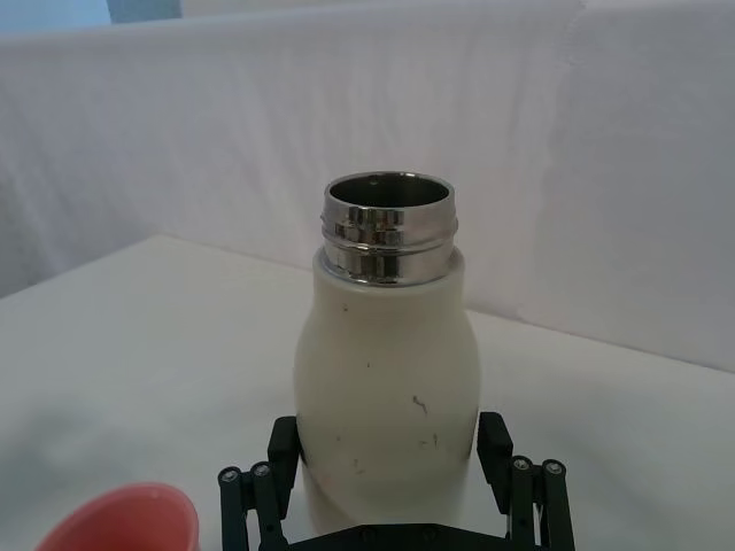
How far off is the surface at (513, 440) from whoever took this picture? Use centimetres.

Around 33.6 centimetres.

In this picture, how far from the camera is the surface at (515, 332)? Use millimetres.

Around 462 millimetres.

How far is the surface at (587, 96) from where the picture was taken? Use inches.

Around 13.8 inches.

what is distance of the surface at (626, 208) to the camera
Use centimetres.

Around 37.1 centimetres.

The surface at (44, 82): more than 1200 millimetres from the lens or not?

No.

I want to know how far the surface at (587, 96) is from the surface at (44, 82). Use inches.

Around 31.0 inches.

